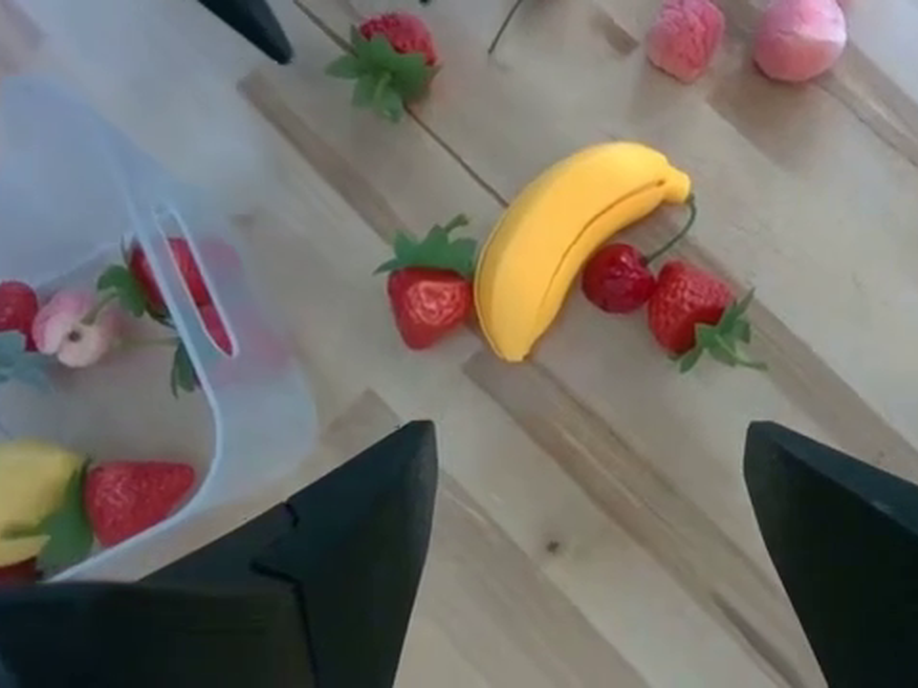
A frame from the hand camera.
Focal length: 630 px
<question>How far left or right, up or down, and forward or back must the fingertips move to reach the banana near column 567, row 245?</question>
<answer>6mm to the left, 11mm up, 119mm forward</answer>
<question>The strawberry near column 429, row 297, relative to the gripper: left side or right side?</question>
<answer>Left</answer>
<question>If the gripper moves 50mm in the direction it points, is it still short of the strawberry near column 429, row 297, or not?</question>
<answer>Yes</answer>
